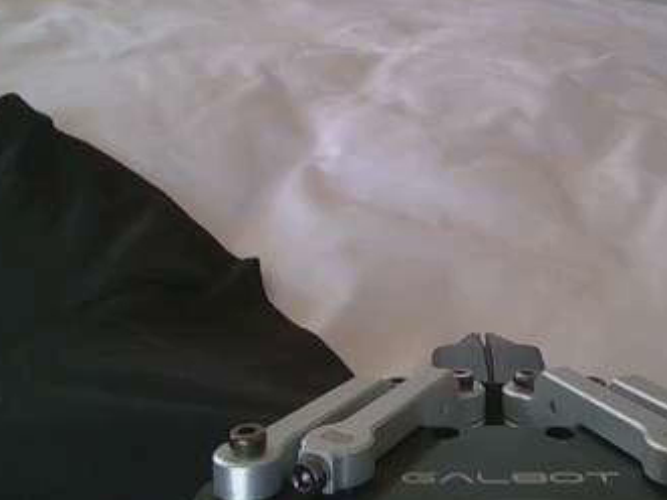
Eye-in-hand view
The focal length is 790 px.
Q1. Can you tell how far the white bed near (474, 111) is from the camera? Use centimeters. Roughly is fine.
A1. 55 centimeters

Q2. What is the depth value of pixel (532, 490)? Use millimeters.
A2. 121 millimeters

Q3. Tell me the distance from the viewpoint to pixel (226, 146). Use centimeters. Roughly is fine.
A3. 48 centimeters

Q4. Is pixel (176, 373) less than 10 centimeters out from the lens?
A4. no

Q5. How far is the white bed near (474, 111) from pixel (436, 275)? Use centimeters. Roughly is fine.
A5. 20 centimeters

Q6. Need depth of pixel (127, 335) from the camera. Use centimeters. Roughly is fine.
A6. 33 centimeters

